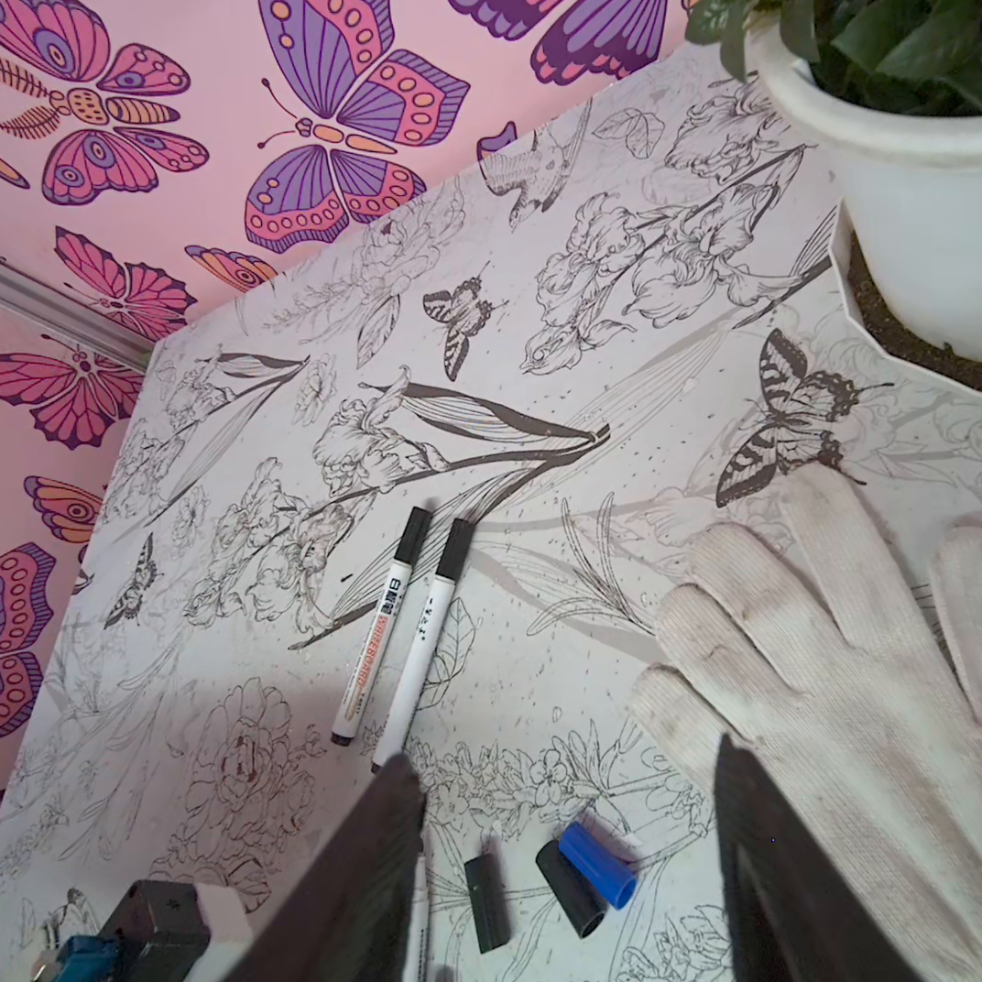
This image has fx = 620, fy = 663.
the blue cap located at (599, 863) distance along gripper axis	3.8 in
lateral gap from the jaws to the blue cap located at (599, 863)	Right by 0.5 in
